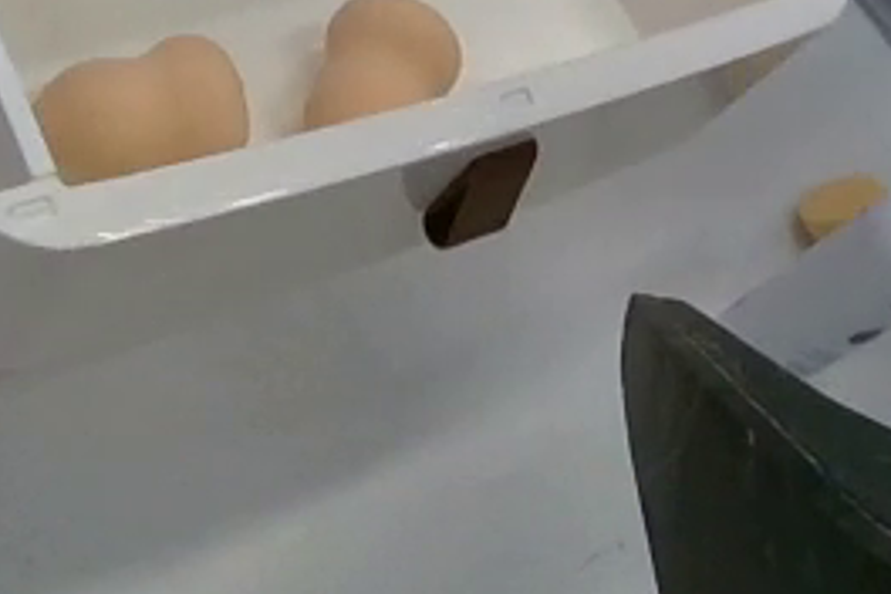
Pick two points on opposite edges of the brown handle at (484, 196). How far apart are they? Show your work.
Physical size ~ 3.8 cm
Endpoints: (435, 246), (535, 146)
Size in pixels = sqrt((535 - 435)**2 + (246 - 146)**2) = 141 px
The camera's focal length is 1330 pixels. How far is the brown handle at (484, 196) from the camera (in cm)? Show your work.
Distance from the camera = focal length * physical size / size in pixels = 1330 * 3.8 / 141 = 35.8 cm
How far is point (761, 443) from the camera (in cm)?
10.1
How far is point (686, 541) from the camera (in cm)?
12.4
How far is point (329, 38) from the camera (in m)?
0.37
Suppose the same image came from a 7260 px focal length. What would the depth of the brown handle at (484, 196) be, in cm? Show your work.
Distance from the camera = focal length * physical size / size in pixels = 7260 * 3.8 / 141 = 195.7 cm
